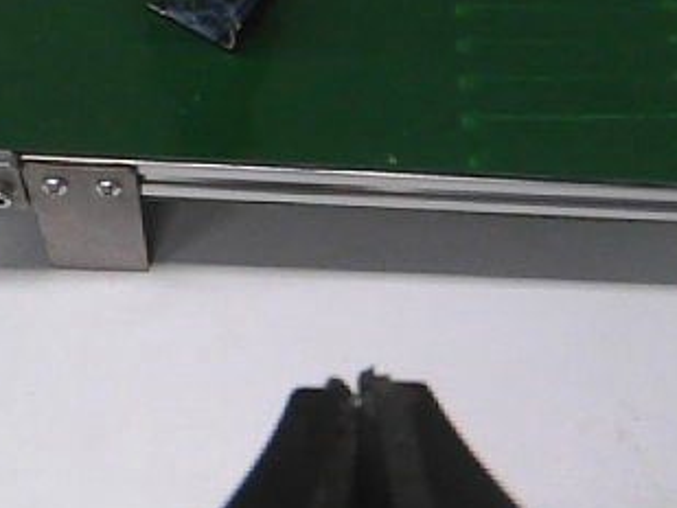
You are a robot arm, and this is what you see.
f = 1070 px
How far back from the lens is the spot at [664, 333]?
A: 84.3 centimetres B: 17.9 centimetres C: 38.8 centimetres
C
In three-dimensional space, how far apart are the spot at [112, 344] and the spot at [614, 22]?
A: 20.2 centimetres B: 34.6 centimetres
A
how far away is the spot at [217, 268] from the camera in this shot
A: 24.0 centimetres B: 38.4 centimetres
B
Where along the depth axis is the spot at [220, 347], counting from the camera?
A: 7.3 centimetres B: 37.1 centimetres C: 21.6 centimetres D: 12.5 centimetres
B
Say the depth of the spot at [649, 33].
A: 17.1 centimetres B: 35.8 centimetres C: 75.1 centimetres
B
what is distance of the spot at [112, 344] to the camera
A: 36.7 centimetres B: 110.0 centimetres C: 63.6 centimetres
A
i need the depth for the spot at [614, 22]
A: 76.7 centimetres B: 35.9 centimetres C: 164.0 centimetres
B
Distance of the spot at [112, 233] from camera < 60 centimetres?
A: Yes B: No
A
